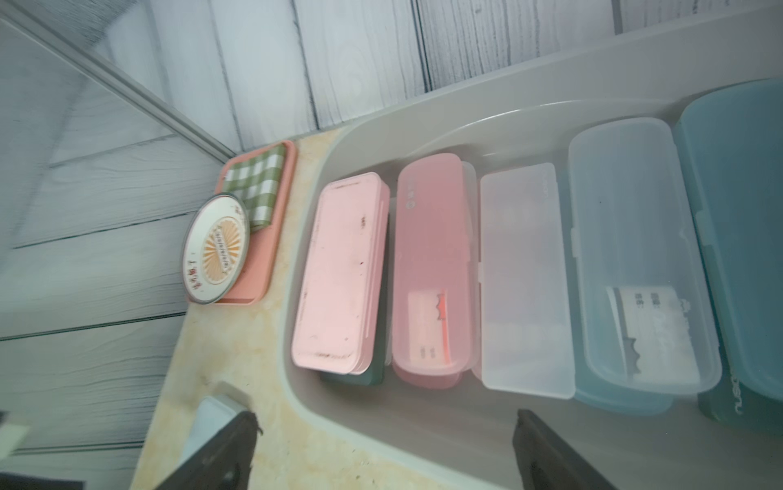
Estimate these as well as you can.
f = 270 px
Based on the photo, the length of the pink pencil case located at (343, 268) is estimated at 7.5 in.
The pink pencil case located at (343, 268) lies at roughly 11.0 in from the camera.
